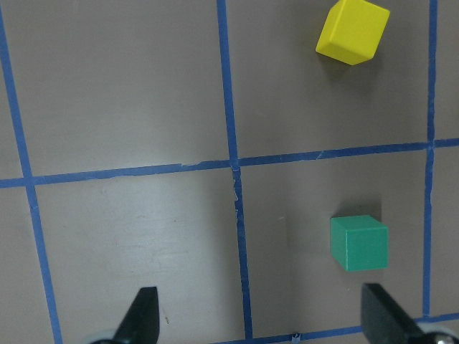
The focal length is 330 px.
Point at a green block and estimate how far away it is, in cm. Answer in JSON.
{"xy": [358, 243], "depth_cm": 36.7}
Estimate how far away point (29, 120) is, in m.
0.370
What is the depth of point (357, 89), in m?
0.390
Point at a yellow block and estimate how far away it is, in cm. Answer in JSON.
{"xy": [353, 31], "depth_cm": 33.1}
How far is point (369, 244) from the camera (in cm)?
36.8
